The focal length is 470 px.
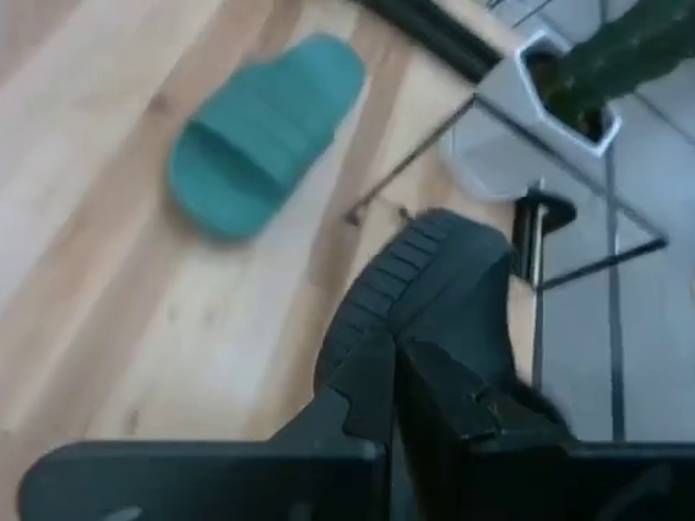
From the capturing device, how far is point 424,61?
1.971 feet

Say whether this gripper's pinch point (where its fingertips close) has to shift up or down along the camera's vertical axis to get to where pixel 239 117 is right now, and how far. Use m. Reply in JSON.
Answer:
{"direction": "up", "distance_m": 0.131}

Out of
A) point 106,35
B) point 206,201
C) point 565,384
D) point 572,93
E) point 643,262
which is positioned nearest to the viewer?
point 206,201

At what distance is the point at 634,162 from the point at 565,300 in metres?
1.397

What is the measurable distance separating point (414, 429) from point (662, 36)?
1.405 feet

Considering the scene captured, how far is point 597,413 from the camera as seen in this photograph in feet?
6.094

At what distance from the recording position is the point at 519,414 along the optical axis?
6.5 cm

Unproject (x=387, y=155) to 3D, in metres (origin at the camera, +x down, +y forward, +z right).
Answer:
(-0.113, 0.509, 0.043)

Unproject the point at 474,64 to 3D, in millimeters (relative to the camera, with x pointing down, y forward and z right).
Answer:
(-262, 626, 169)

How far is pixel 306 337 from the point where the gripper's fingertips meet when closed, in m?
0.285

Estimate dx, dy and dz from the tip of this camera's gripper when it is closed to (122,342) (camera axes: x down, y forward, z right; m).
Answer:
(0.037, 0.211, -0.165)

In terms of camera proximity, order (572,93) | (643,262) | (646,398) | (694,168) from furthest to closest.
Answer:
(694,168) > (643,262) > (646,398) > (572,93)

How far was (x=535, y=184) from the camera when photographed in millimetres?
573

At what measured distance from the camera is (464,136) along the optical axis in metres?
0.515

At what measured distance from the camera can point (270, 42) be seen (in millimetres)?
484

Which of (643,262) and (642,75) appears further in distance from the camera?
(643,262)

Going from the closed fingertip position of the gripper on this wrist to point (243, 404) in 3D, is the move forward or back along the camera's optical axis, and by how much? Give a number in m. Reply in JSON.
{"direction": "forward", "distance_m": 0.236}

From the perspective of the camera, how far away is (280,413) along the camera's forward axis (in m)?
0.356

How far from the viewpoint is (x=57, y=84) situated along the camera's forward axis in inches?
14.18

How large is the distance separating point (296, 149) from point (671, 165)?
3.417 m

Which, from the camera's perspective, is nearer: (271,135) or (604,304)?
(271,135)

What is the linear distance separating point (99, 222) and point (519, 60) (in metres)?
0.391

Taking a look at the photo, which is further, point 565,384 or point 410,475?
point 565,384

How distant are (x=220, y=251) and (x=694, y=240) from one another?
10.639 feet

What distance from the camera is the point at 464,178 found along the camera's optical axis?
0.535 meters

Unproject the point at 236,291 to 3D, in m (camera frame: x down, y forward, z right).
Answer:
(0.025, 0.373, -0.088)

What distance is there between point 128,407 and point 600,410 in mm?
2011
